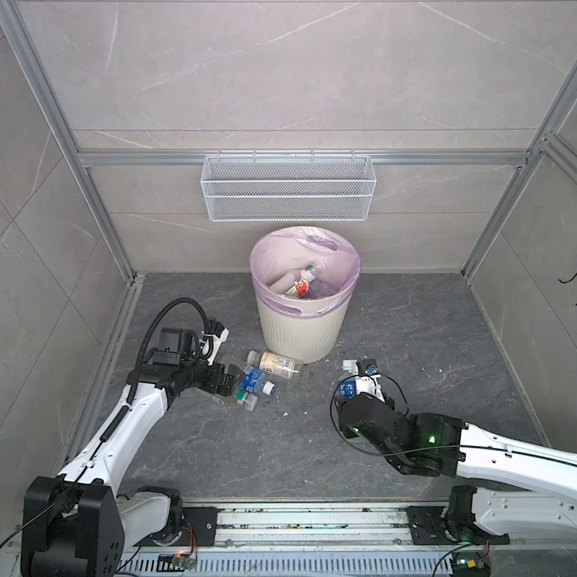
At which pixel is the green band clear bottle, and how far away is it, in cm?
(249, 402), 88.5 cm
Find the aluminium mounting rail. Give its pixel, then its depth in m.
(364, 525), 0.765 m
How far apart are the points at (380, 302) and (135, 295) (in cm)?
81.6
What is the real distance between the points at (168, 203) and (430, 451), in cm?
93.1
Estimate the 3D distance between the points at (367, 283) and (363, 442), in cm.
53.5
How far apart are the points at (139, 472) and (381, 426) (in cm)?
60.0
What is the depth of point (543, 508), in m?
0.539
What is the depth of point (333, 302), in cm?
78.9
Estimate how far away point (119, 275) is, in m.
1.227
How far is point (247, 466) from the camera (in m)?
0.833
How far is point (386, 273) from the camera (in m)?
1.232
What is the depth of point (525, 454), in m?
0.470
